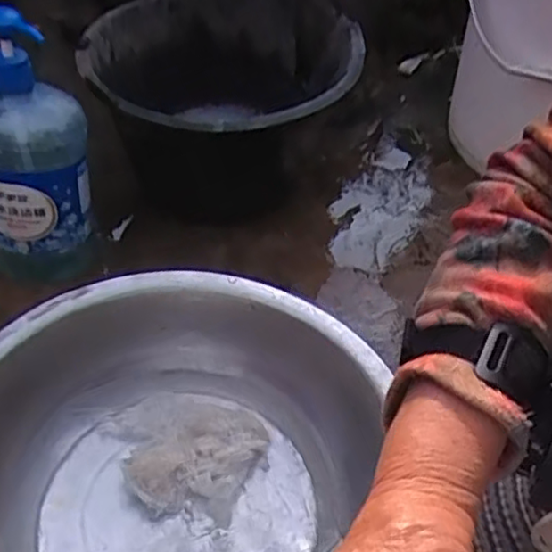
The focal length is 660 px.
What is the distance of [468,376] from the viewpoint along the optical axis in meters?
0.282

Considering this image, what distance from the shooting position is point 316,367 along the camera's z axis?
57.8 cm

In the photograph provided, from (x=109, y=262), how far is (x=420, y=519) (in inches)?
22.15

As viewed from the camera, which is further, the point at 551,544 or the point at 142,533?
the point at 142,533

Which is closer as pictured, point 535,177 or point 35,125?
point 535,177

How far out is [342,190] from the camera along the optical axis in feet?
2.718

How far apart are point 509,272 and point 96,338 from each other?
0.391 meters

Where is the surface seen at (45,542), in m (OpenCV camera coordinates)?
(-0.181, 0.210, 0.522)

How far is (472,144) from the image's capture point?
86.1cm

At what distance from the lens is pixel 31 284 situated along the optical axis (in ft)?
2.303

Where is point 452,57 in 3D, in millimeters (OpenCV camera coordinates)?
(269, -332, 1019)

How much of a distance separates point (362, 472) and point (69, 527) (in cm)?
24.5

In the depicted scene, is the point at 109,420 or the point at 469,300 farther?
the point at 109,420

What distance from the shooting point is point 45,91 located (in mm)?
625

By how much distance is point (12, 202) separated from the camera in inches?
25.35

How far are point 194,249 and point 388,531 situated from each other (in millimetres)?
568

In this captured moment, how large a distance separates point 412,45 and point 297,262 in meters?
0.426

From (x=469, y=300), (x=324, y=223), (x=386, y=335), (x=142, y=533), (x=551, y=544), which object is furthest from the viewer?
(x=324, y=223)

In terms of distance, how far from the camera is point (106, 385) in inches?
23.75

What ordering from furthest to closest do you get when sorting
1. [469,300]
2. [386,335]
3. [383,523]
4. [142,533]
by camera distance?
[386,335] → [142,533] → [469,300] → [383,523]

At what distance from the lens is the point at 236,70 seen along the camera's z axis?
888 mm

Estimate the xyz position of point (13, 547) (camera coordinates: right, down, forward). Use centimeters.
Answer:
(-20.0, 20.7, 50.5)

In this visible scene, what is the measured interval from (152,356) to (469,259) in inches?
14.23
